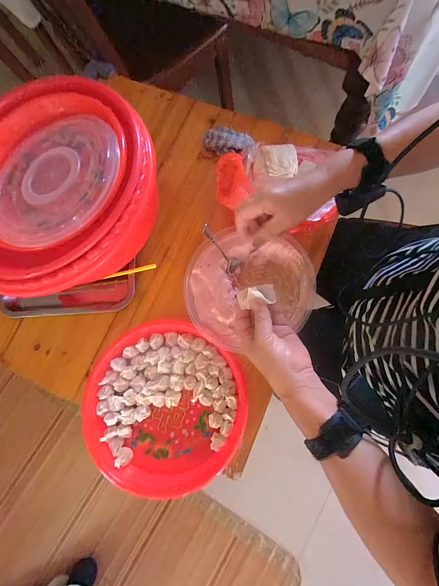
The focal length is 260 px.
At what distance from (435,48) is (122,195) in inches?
27.50

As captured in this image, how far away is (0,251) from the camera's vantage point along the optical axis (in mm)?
439

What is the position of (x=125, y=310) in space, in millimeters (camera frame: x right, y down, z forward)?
(-178, 34, 544)

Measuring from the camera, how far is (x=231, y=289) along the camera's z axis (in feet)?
1.583

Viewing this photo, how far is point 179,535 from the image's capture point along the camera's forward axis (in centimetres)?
101.6

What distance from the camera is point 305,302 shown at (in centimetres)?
48.5

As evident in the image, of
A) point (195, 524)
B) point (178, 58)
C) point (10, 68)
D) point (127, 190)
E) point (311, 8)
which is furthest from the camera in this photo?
point (10, 68)

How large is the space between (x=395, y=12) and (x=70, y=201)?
587 millimetres

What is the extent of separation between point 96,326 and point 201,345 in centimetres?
21.6

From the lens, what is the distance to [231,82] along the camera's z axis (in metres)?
0.903

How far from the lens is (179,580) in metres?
0.995

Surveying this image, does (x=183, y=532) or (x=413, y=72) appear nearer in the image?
(x=413, y=72)

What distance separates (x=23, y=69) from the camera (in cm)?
158.4

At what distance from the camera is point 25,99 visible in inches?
19.40

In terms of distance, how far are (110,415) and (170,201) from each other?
0.426 m

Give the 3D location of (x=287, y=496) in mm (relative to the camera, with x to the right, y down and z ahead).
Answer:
(289, 829, 1052)

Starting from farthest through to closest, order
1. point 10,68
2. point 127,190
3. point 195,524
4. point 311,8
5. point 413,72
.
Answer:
point 10,68 → point 195,524 → point 413,72 → point 311,8 → point 127,190

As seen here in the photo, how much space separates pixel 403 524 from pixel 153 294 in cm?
48.6

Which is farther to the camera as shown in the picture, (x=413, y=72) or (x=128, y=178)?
(x=413, y=72)

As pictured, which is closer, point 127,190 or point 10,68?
point 127,190

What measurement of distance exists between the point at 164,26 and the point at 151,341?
0.926m

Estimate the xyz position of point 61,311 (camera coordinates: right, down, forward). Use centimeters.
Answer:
(-29.7, 3.5, 55.1)

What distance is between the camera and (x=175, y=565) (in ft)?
3.293
